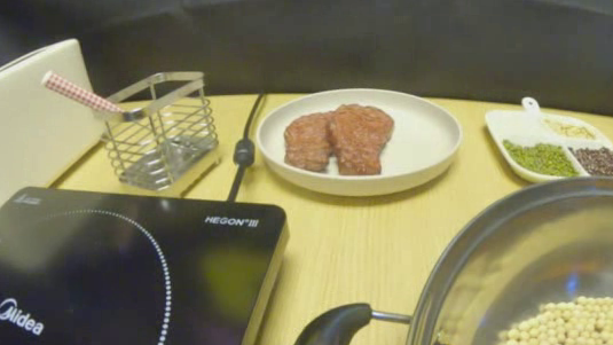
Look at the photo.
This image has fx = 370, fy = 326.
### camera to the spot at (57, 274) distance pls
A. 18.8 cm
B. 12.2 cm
A

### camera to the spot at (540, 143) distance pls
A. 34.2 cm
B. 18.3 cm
A

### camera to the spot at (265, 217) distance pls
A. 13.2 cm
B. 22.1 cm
B

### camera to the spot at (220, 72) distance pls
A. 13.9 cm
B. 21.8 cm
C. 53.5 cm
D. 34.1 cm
C

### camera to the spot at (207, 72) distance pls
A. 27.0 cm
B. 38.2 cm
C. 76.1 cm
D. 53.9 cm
D

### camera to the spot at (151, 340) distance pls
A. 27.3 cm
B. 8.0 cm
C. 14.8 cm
C

